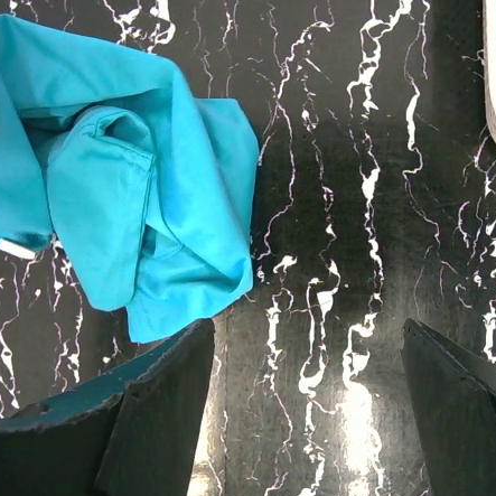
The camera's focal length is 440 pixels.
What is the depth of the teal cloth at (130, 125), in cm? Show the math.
Actual span ≈ 16.2 cm
Opposite edges: (60, 241), (169, 62)
Apparent span = √((169 - 60)² + (241 - 62)²) = 210 px
Distance from the camera = focal length × actual span / apparent span = 440 × 16.2 / 210 = 33.9 cm
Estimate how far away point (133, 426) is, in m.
0.08
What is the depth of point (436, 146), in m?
0.38
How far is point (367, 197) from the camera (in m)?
0.39
